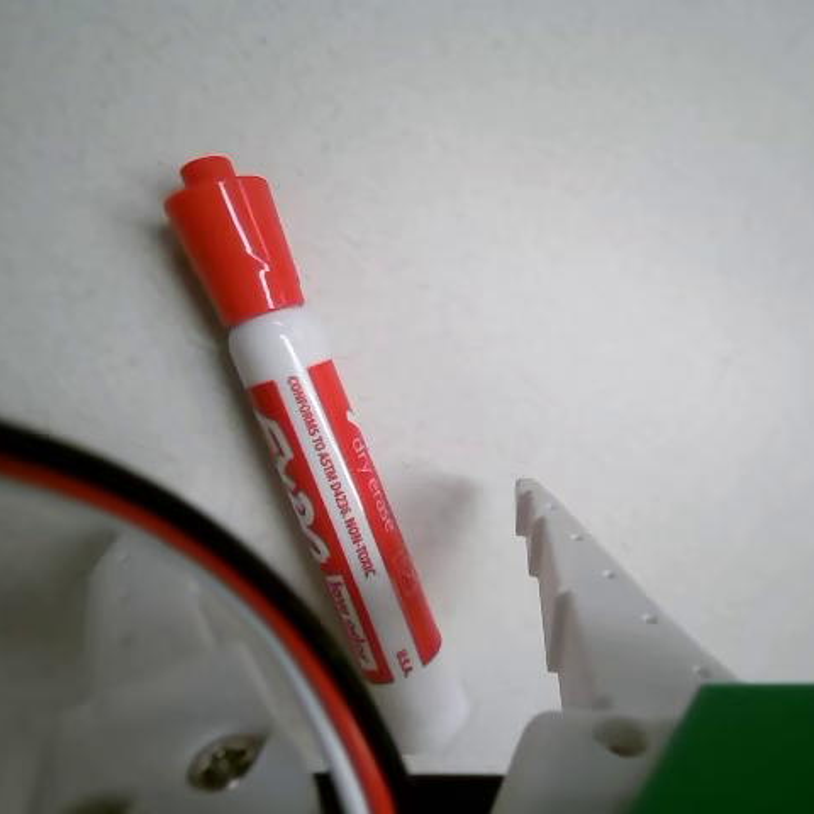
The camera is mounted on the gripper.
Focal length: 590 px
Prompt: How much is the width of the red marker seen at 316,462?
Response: 2.0 centimetres

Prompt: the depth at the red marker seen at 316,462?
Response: 13.1 centimetres

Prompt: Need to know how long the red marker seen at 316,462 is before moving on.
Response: 15.0 centimetres

